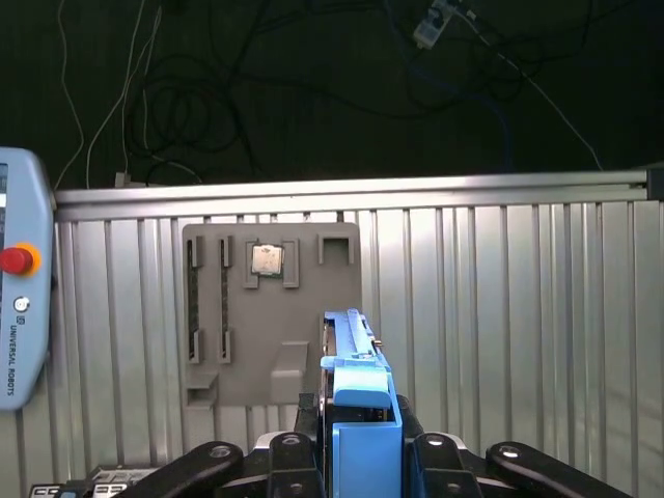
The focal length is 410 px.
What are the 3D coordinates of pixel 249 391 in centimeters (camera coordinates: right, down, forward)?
(-9.9, 16.4, 48.9)

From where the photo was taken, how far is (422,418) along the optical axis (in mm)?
504

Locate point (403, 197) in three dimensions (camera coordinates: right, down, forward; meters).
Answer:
(0.086, -0.069, 0.496)

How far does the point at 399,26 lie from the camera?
1.32 metres

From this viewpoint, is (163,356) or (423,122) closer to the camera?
(163,356)

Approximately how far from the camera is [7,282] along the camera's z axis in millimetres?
451

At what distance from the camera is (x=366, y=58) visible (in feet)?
4.33

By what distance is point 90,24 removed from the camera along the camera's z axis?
1303mm

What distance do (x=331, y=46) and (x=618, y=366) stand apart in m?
1.20

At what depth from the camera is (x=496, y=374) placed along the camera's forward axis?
1.657 feet

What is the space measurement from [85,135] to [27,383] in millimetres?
1103

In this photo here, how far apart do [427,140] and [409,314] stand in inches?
38.39

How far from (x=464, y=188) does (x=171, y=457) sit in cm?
48.5

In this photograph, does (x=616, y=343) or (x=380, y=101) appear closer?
(x=616, y=343)

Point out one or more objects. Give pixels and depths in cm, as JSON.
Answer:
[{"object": "ribbed metal table", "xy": [519, 311], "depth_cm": 50.4}, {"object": "grey fixture plate", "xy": [270, 311], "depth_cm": 48.6}, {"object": "disk", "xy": [350, 348], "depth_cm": 16.8}]

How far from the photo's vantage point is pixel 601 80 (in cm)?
134.7

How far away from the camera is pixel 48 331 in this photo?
46.2 cm

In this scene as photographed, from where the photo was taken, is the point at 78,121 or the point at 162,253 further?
the point at 78,121
